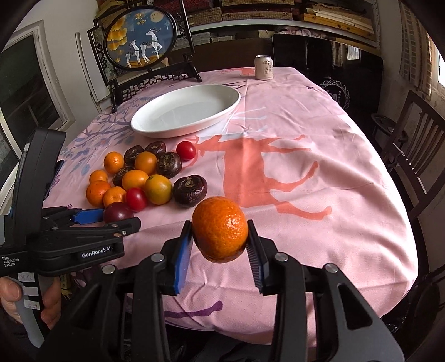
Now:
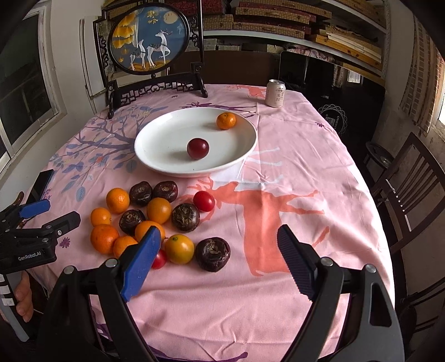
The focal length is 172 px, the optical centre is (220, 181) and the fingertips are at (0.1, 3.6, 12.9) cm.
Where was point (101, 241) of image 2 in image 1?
[94, 194]
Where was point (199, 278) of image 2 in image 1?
[177, 216]
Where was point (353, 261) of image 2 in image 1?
[353, 197]
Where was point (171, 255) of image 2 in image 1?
[149, 193]
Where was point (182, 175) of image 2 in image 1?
[167, 131]
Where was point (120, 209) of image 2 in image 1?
[115, 168]
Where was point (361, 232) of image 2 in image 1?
[359, 169]
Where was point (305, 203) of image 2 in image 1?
[289, 143]
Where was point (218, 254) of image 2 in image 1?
[192, 187]
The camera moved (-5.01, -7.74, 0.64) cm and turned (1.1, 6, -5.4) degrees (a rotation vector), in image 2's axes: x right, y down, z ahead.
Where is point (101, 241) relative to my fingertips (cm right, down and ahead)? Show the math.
Same point in image 1: (94, 194)
Lens distortion: too large to triangulate
Estimated depth ≈ 17.1 cm
Right of the camera ≈ -15.1 cm
Down from the camera ≈ 7.6 cm
Offset = (right, down, depth) − fingertips = (-15.1, 7.6, 17.1) − (0.1, 3.6, 12.9) = (-15.2, 4.0, 4.2) cm
Between the fingers? no
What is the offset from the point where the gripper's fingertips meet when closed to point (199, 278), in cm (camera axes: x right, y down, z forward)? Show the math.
Same point in image 1: (177, 216)
Lens distortion: too large to triangulate
Estimated depth ≈ 17.9 cm
Right of the camera ≈ -2.4 cm
Down from the camera ≈ 11.5 cm
Offset = (right, down, depth) − fingertips = (-2.4, 11.5, 17.9) − (0.1, 3.6, 12.9) = (-2.5, 7.9, 5.0) cm
Between the fingers? no
